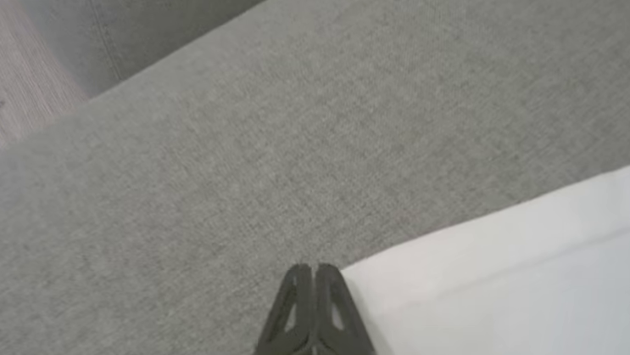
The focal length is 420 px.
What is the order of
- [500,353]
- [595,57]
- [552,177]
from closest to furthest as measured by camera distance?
1. [500,353]
2. [552,177]
3. [595,57]

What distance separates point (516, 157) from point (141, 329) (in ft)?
0.37

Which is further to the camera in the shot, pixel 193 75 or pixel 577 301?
pixel 193 75

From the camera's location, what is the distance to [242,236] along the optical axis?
114mm

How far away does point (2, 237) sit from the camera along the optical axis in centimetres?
12.4

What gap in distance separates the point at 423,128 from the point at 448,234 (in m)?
0.04

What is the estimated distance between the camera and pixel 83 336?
0.10 metres

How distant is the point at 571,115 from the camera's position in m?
0.13

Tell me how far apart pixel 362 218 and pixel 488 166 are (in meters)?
0.04

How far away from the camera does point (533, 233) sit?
0.11 meters

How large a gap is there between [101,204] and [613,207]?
14.6 centimetres

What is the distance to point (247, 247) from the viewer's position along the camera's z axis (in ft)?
0.37

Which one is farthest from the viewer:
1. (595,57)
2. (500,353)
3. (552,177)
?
(595,57)

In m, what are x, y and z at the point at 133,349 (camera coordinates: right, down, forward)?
(-0.047, 0.044, 0.100)

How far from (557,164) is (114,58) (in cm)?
28.9

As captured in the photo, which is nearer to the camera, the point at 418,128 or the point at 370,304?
the point at 370,304

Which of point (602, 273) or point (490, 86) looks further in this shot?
point (490, 86)

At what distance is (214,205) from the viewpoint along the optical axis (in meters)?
0.12

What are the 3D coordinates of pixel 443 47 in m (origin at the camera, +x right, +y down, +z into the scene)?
(0.042, -0.042, 0.143)

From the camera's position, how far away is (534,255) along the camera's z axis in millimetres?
105

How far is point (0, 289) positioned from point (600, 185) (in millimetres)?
172

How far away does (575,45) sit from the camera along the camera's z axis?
13.9 centimetres

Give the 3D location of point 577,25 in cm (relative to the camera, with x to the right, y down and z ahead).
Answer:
(8.7, -5.0, 14.3)
